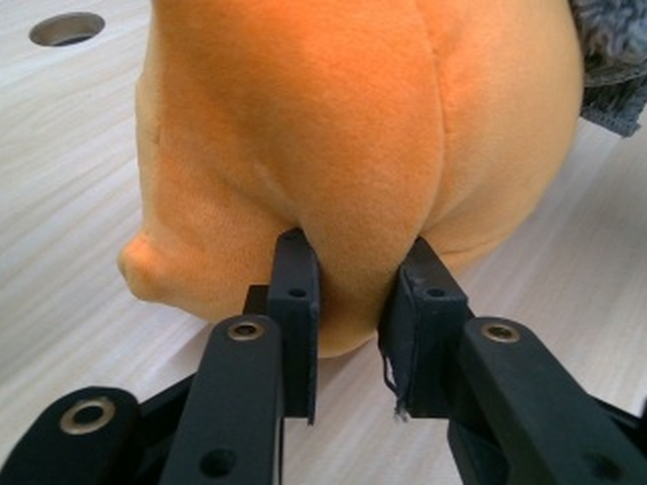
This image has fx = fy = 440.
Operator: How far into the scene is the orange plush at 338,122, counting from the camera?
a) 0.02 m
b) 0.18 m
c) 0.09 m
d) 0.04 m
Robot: c) 0.09 m
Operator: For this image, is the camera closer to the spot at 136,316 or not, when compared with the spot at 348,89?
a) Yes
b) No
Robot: b) No
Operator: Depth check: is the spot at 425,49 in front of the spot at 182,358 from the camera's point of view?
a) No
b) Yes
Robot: b) Yes
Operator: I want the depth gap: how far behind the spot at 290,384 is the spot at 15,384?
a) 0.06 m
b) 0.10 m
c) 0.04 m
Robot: a) 0.06 m
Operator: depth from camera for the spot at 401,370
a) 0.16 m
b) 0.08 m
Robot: b) 0.08 m
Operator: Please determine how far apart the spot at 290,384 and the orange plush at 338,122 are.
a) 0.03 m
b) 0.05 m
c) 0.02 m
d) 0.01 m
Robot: b) 0.05 m
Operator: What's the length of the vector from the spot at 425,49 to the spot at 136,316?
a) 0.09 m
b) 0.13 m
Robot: b) 0.13 m
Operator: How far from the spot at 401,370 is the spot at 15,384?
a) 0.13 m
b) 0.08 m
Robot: a) 0.13 m
